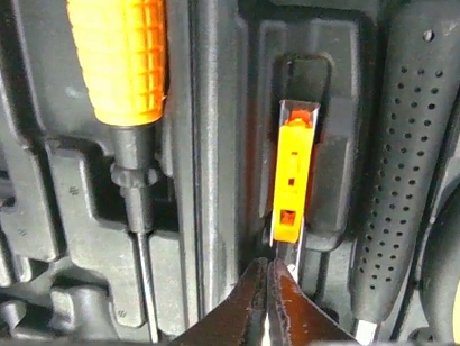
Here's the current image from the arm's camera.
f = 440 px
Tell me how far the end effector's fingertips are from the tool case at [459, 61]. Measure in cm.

8.4 cm

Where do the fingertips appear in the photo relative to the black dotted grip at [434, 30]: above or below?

below

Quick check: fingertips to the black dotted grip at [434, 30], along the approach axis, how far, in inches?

0.9 in

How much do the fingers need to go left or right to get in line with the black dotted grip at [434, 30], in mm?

42 mm right

